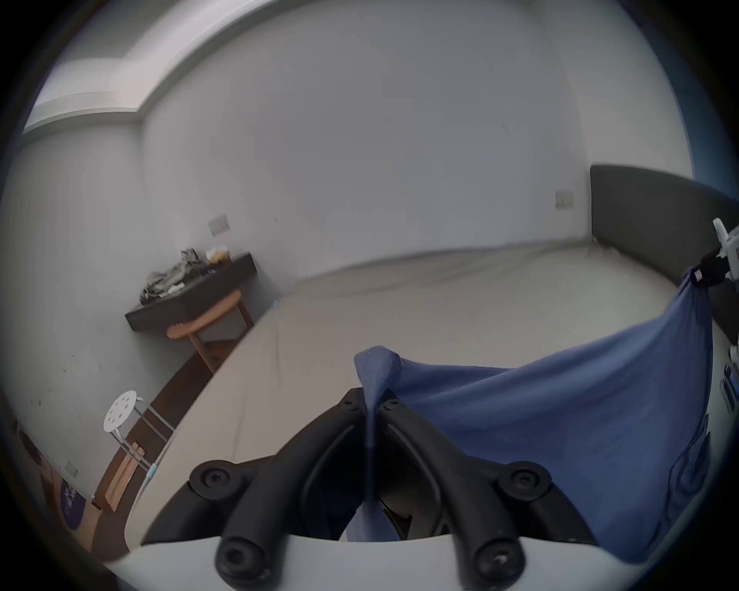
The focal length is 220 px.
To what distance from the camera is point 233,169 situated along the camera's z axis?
101.0 centimetres

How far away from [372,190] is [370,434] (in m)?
1.136

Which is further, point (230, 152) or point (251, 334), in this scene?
point (230, 152)

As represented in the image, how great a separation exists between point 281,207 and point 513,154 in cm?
133.4

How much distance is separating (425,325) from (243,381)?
568mm

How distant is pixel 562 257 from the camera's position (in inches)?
31.52

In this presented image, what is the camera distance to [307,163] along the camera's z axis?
993 millimetres

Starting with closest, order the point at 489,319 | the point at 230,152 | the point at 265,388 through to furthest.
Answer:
the point at 265,388, the point at 489,319, the point at 230,152

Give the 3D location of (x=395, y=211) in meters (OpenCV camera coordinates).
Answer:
(0.130, -0.447, 1.082)

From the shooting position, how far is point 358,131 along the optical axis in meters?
0.902

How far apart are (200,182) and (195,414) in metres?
1.409

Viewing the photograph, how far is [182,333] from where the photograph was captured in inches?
27.87

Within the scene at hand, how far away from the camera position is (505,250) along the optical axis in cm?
101.7

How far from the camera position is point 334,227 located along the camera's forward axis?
115.1 centimetres

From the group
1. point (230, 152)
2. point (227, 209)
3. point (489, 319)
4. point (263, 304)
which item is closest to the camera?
point (489, 319)

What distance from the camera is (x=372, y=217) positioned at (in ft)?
3.641

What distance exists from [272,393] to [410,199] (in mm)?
1039

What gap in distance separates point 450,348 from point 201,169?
170.9 centimetres

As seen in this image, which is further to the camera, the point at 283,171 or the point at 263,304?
the point at 263,304

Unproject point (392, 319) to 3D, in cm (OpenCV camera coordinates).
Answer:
(7.0, 7.4, 69.1)

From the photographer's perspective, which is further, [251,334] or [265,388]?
[251,334]

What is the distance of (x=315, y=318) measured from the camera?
813 millimetres

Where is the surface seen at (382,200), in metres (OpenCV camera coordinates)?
(0.062, -0.498, 1.065)
